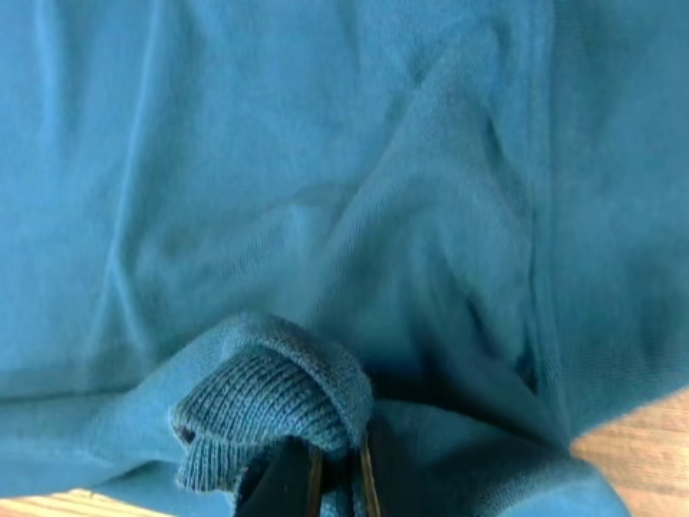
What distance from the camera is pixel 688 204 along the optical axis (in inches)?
6.63

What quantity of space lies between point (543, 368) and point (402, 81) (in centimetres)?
13.2

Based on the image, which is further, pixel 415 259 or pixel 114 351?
pixel 114 351

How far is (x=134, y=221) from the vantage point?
9.70 inches

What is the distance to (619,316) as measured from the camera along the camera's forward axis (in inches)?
7.01

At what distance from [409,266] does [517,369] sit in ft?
0.197

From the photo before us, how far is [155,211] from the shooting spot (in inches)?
9.59

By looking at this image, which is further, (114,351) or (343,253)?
(114,351)

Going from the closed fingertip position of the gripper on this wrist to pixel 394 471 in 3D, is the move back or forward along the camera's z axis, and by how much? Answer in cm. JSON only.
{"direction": "back", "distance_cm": 3.0}

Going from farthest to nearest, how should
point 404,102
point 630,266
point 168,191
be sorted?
point 168,191 > point 404,102 > point 630,266

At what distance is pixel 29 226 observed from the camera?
0.280m

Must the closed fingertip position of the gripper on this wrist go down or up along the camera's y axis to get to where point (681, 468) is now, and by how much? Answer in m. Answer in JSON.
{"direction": "down", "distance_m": 0.046}

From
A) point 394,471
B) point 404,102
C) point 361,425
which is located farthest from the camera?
point 404,102

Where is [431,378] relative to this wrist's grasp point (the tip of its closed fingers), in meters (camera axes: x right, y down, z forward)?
(0.036, 0.016, 0.100)

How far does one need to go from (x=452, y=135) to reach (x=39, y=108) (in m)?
0.240

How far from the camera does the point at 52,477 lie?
25.9 cm

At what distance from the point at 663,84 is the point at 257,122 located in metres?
0.168

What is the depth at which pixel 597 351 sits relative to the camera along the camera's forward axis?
18.0cm

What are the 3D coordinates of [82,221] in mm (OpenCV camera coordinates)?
(-149, -21, 265)

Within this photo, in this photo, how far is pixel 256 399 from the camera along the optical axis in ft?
0.304

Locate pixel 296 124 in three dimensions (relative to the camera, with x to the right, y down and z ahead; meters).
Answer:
(-0.022, -0.062, 0.217)

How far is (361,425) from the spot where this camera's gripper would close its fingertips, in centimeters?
0.8

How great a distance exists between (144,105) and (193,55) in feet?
0.122

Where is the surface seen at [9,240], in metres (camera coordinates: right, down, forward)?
(-0.206, -0.011, 0.286)

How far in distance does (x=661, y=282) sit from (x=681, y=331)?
0.74 inches

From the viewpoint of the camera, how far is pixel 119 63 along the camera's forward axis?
248mm

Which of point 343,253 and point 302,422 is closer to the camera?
point 302,422
